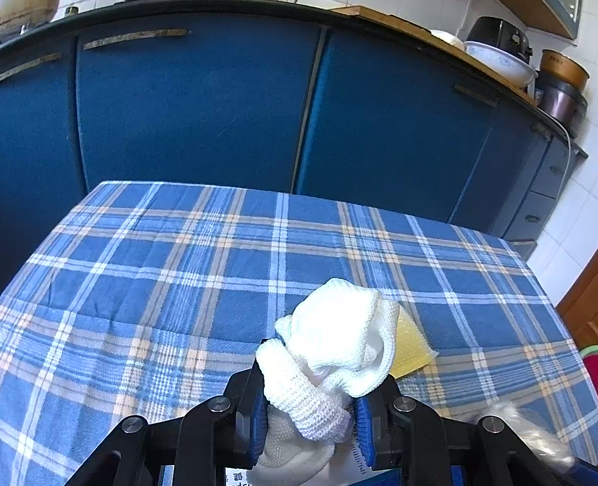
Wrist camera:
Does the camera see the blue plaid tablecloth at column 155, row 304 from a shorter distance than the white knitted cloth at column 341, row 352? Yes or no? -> no
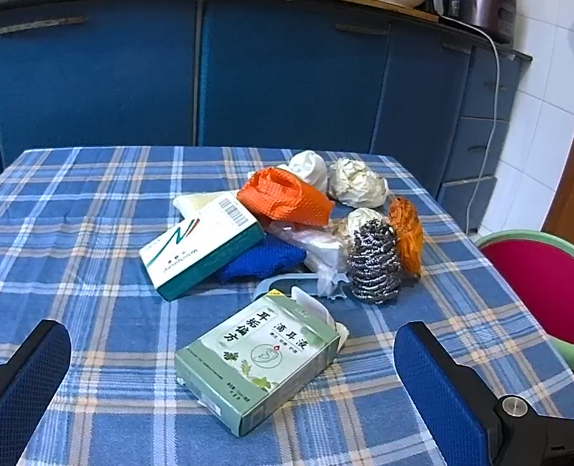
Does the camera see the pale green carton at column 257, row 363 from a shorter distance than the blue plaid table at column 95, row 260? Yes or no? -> yes
